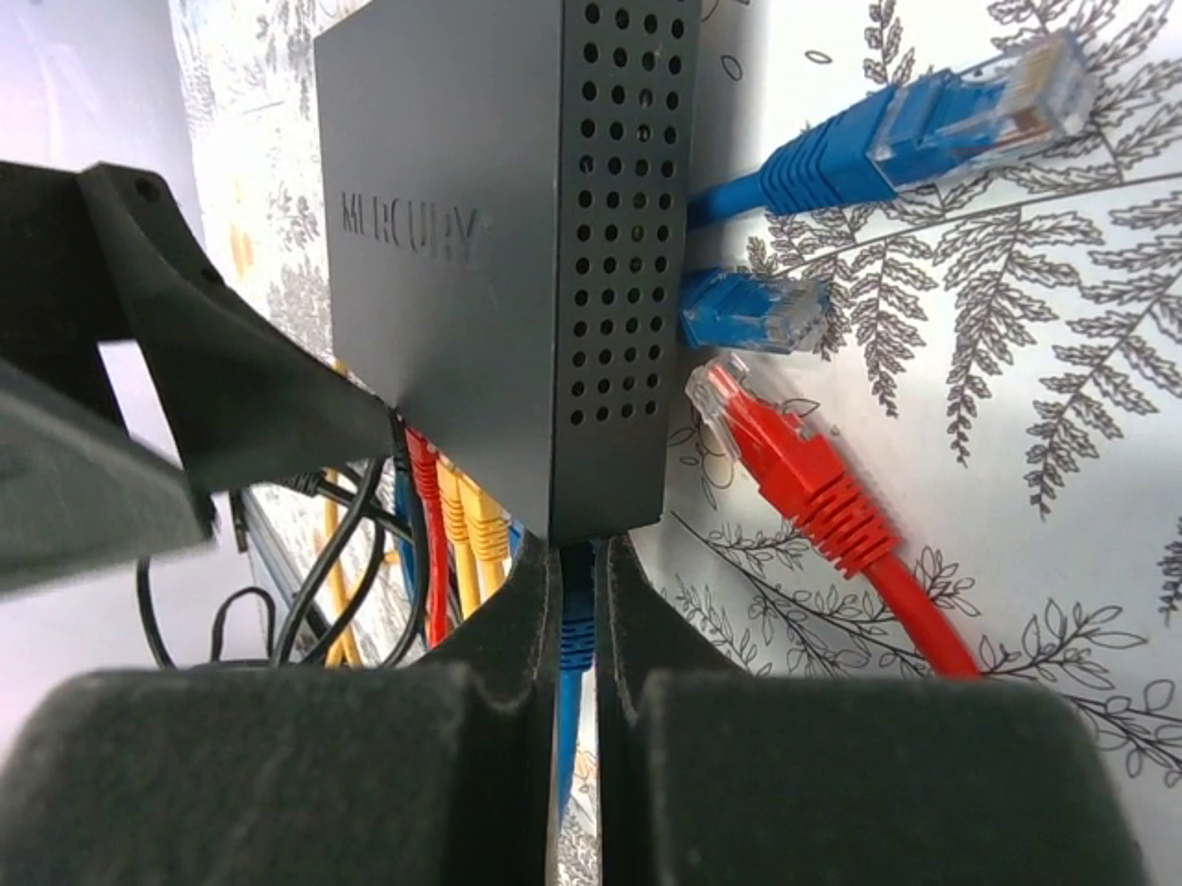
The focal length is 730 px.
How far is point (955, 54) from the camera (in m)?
0.095
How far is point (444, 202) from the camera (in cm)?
14.7
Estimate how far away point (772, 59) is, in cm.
11.8
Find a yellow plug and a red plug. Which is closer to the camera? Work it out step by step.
Yellow plug: pixel (486, 549), depth: about 19.1 cm
Red plug: pixel (798, 471), depth: about 11.8 cm
Depths: 11.8 < 19.1
Answer: red plug
